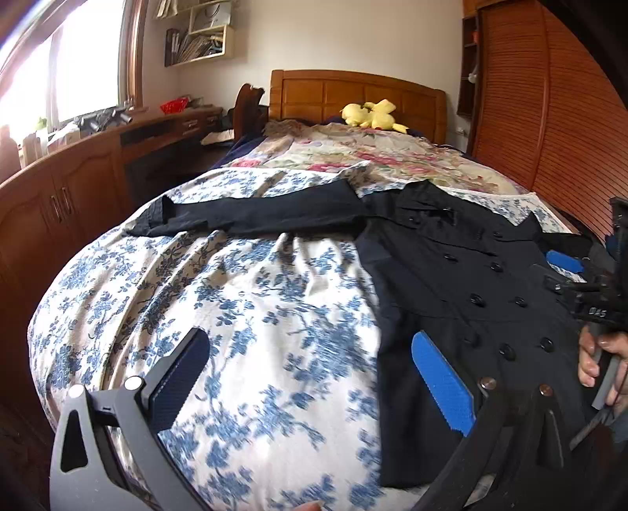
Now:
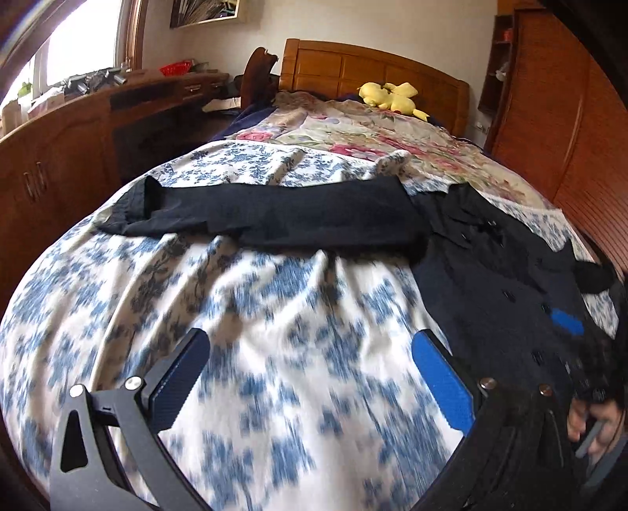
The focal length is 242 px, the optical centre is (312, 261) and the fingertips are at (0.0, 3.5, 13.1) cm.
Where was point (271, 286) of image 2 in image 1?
[248, 255]
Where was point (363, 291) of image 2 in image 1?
[312, 256]
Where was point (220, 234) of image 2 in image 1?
[216, 229]
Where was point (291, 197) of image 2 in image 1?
[268, 202]
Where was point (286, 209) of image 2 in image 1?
[263, 209]
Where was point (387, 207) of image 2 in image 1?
[339, 203]
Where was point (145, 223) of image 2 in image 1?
[163, 226]
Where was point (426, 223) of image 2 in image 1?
[371, 210]
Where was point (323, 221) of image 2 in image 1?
[288, 215]
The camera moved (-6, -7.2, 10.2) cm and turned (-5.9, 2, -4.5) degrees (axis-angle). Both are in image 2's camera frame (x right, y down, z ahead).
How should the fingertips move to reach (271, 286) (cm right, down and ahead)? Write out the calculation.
In image 1: (248, 255)
Lens distortion: small
Corrected for the turn = (248, 255) rotated by (5.9, -2, 4.5) degrees = (240, 224)
Parallax in y = 224 − 286 = -62 px
Pixels from centre = 224 − 261 = -37 px
Depth = (focal length × move down − pixels from centre × move ahead) / parallax = (242 × (-7.2) − (-37) × 10.2) / (-62) = (-1742.4 − (-377.4)) / (-62) = -1365 / (-62) = 22.0 cm
Right of the camera = (x − centre x) × depth / focal length = (271 − 312) × 22.0 / 242 = -3.7 cm
Down from the camera = (y − centre y) × depth / focal length = (286 − 261) × 22.0 / 242 = 2.3 cm
From the fingertips = (right, down, depth) − fingertips = (-3.7, 2.3, 22.0) − (0.0, 3.5, 13.1) = (-3.7, -1.2, 8.9) cm
Between the fingers? no
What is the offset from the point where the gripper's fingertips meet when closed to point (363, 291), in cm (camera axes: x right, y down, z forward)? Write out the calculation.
In image 1: (312, 256)
Lens distortion: small
Corrected for the turn = (312, 256) rotated by (5.9, -2, 4.5) degrees = (305, 231)
Parallax in y = 231 − 291 = -60 px
Pixels from centre = 231 − 261 = -30 px
Depth = (focal length × move down − pixels from centre × move ahead) / parallax = (242 × (-7.2) − (-30) × 10.2) / (-60) = (-1742.4 − (-306)) / (-60) = -1436.4 / (-60) = 23.9 cm
Right of the camera = (x − centre x) × depth / focal length = (363 − 312) × 23.9 / 242 = 5.0 cm
Down from the camera = (y − centre y) × depth / focal length = (291 − 261) × 23.9 / 242 = 3.0 cm
From the fingertips = (right, down, depth) − fingertips = (5.0, 3.0, 23.9) − (0.0, 3.5, 13.1) = (5.0, -0.5, 10.8) cm
Between the fingers? no
